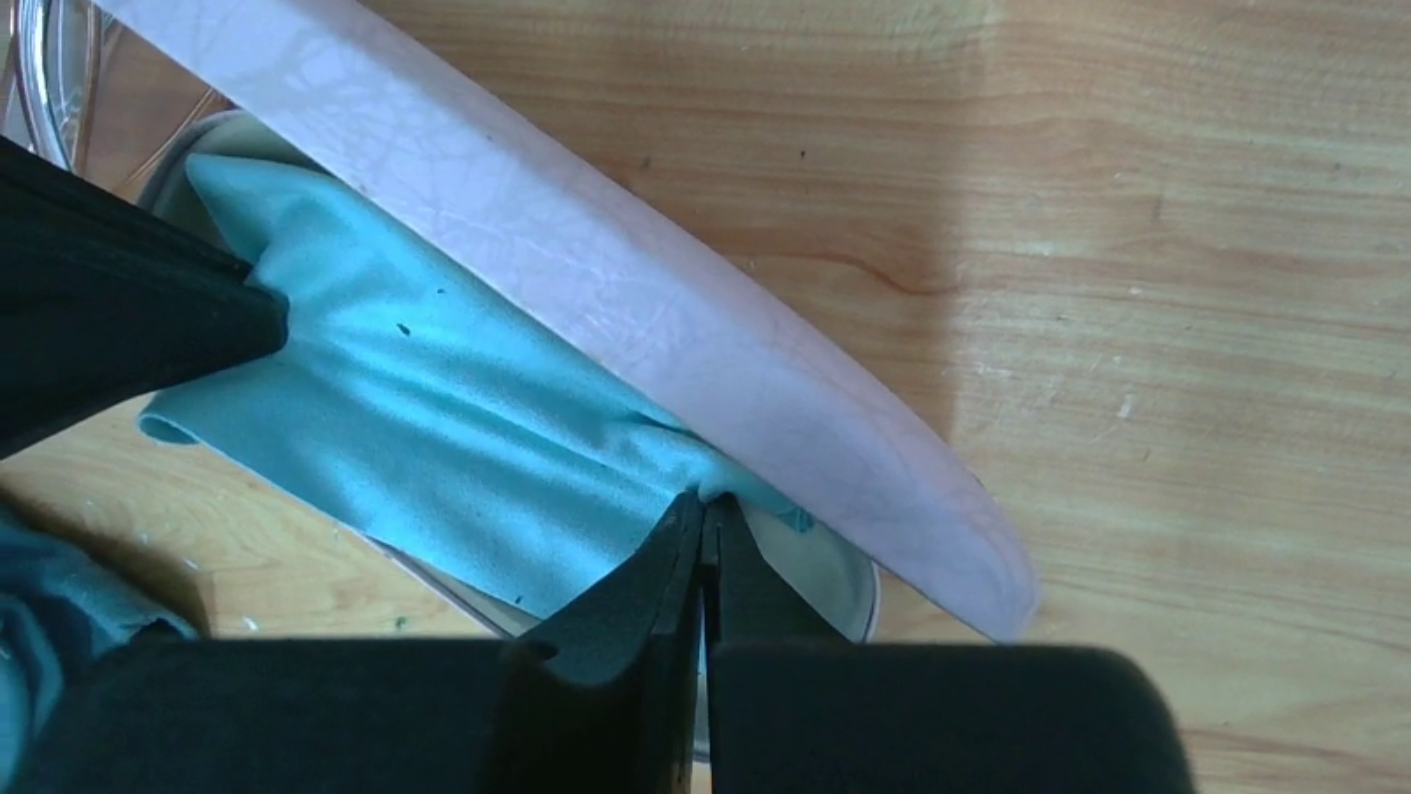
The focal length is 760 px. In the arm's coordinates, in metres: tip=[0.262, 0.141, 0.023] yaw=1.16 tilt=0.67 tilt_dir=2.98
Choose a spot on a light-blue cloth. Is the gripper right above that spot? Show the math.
Light-blue cloth: pixel (426, 417)
Where the gripper would land: (717, 501)
Gap right in the picture ≈ -0.057 m
Gap up in the picture ≈ 0.018 m
Picture right, in the arm's axes = (cos(yaw), sin(yaw)) = (cos(1.16), sin(1.16)) = (0.399, 0.917)
Picture up, in the arm's axes = (-sin(yaw), cos(yaw)) = (-0.917, 0.399)
Move = gap right × picture right + gap up × picture up = -0.057 × (0.399, 0.917) + 0.018 × (-0.917, 0.399) = (-0.039, -0.045) m
Target = tip + move = (0.262, 0.141) + (-0.039, -0.045) = (0.223, 0.096) m
Distance to move = √((-0.039)² + (-0.045)²) = 0.060 m
Lined up (within 0.02 m)? 0.060 ≥ 0.02, so no
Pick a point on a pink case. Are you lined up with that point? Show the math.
Pink case: pixel (313, 62)
Where the gripper would land: (717, 501)
Gap right in the picture ≈ -0.040 m
Gap up in the picture ≈ 0.075 m
Picture right, in the arm's axes = (cos(yaw), sin(yaw)) = (cos(1.16), sin(1.16)) = (0.399, 0.917)
Picture up, in the arm's axes = (-sin(yaw), cos(yaw)) = (-0.917, 0.399)
Move = gap right × picture right + gap up × picture up = -0.040 × (0.399, 0.917) + 0.075 × (-0.917, 0.399) = (-0.085, -0.007) m
Target = tip + move = (0.262, 0.141) + (-0.085, -0.007) = (0.177, 0.134) m
Distance to move = √((-0.085)² + (-0.007)²) = 0.085 m
Lined up (within 0.02 m)? 0.085 ≥ 0.02, so no
